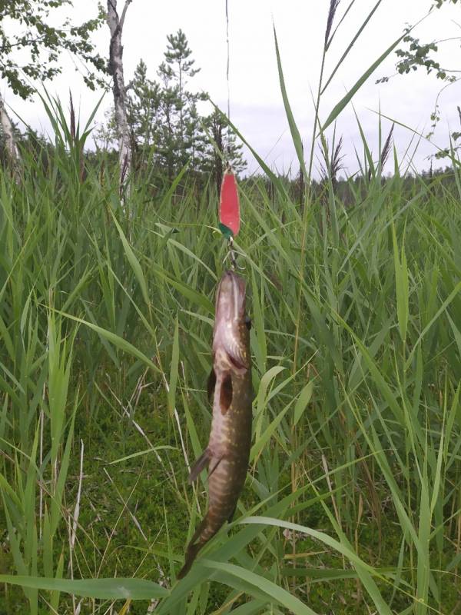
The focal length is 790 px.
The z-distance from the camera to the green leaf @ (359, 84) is 4 feet.
